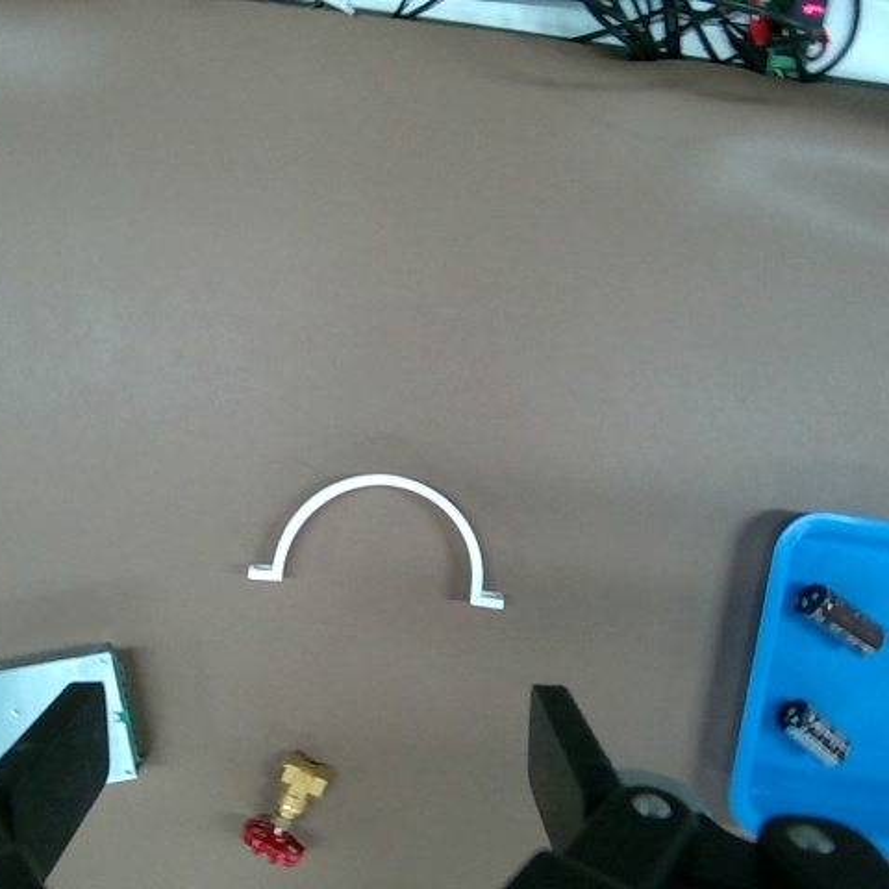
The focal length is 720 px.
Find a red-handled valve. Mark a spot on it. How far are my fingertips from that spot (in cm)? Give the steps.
Where the fingertips would meet: pixel (318, 723), depth ≈ 16.4 cm
Red-handled valve: pixel (269, 841), depth ≈ 54.8 cm
Ahead = object depth - fingertip depth = 54.8 - 16.4 = 38.4 cm
Right of the fingertips ≈ -6.2 cm
Down from the fingertips ≈ 23.7 cm
Straight-line distance = √(ahead² + right² + down²) = √(38.4² + (-6.2)² + 23.7²) = 45.5 cm
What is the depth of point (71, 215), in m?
0.55
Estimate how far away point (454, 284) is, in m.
0.57
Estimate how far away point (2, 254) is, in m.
0.55
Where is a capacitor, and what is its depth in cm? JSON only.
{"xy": [821, 606], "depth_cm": 55.5}
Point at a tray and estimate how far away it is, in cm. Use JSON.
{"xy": [886, 699], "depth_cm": 59.0}
